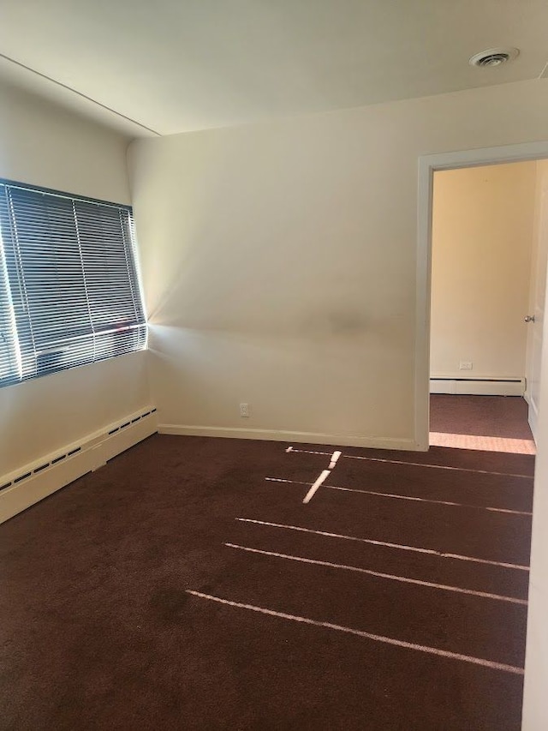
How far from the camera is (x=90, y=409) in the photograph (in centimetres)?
341

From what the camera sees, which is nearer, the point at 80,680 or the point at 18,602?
the point at 80,680

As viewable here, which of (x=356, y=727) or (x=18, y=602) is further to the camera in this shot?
(x=18, y=602)

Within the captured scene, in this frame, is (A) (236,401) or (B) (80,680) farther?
(A) (236,401)

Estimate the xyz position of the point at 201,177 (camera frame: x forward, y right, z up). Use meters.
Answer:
(3.60, -0.57, 1.49)

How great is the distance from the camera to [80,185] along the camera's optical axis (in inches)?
129

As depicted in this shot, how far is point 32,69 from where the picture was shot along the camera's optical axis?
243cm

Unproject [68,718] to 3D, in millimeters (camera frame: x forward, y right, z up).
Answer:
(1477, -669, -1150)

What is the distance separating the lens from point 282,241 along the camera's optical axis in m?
3.48

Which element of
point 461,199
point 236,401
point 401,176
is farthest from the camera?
point 461,199

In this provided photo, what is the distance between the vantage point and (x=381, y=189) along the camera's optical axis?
10.4ft

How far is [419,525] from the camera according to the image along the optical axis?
2459 mm

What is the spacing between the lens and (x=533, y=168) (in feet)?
14.1

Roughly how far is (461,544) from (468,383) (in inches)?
114

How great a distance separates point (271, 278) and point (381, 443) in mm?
1555

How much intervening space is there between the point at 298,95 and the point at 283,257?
3.56 ft

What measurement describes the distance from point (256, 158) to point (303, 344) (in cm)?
145

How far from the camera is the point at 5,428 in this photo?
2732mm

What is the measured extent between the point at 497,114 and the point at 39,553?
3.72 meters

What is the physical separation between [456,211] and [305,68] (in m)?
2.72

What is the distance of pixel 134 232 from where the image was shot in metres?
3.90

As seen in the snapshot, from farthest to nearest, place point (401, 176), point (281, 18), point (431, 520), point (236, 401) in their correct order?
point (236, 401)
point (401, 176)
point (431, 520)
point (281, 18)

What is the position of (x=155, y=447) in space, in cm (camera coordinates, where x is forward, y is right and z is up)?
(381, -100, -69)
